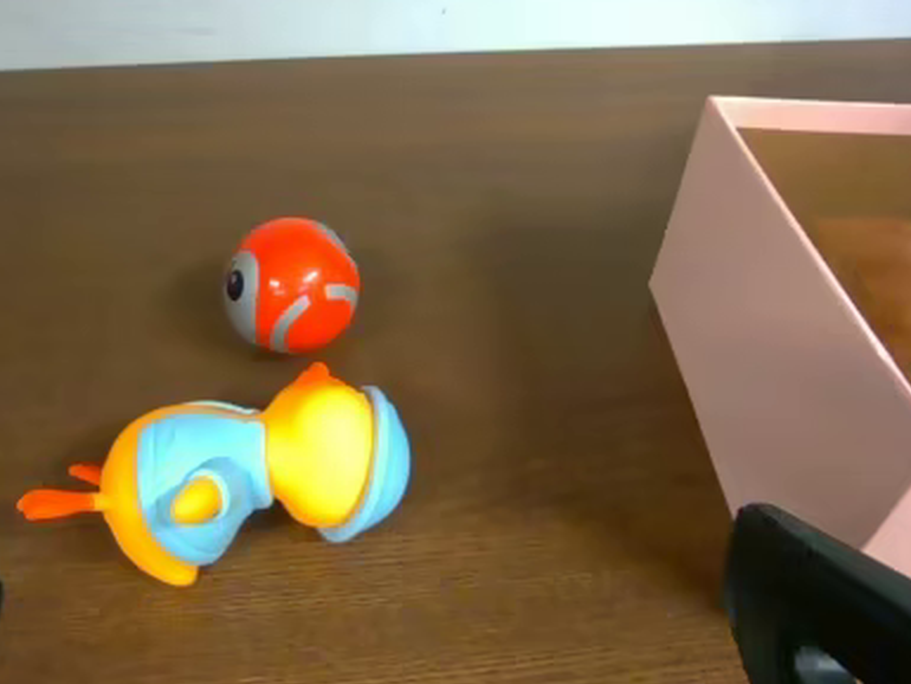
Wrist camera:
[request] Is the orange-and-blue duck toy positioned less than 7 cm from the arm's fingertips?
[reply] no
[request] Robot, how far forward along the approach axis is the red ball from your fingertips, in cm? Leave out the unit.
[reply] 20.9
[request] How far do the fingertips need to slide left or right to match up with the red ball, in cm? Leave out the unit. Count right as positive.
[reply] -3.0
